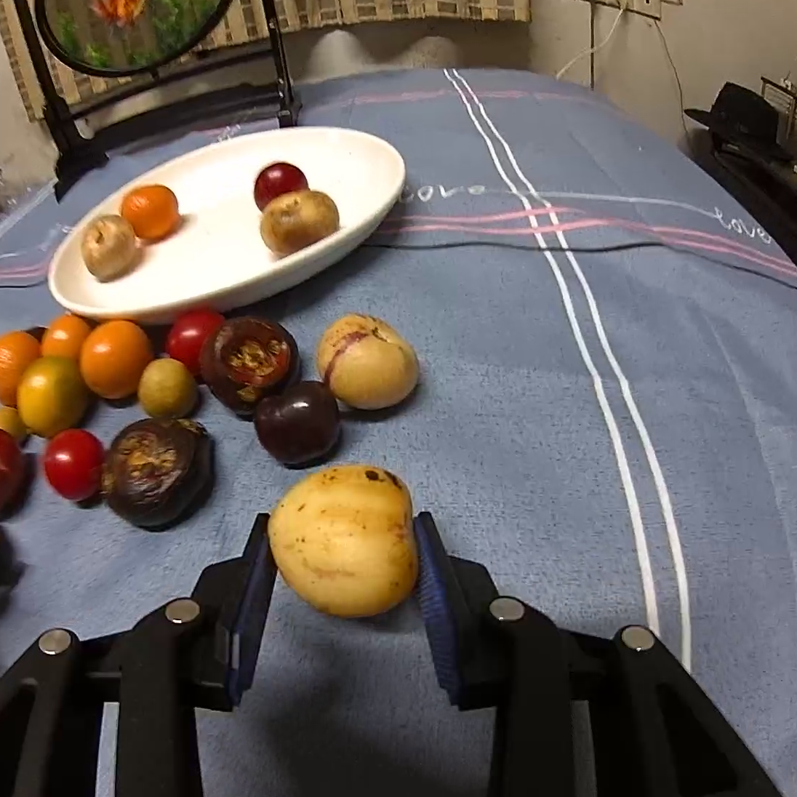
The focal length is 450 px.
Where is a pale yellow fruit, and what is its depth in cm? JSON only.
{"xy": [342, 543], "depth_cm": 9.1}
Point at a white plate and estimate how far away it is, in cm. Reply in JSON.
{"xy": [217, 261], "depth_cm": 26.2}
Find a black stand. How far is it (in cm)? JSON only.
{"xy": [80, 156], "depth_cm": 50.0}
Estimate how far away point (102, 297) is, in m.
0.256
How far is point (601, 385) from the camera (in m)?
0.167
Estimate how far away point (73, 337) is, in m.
0.208
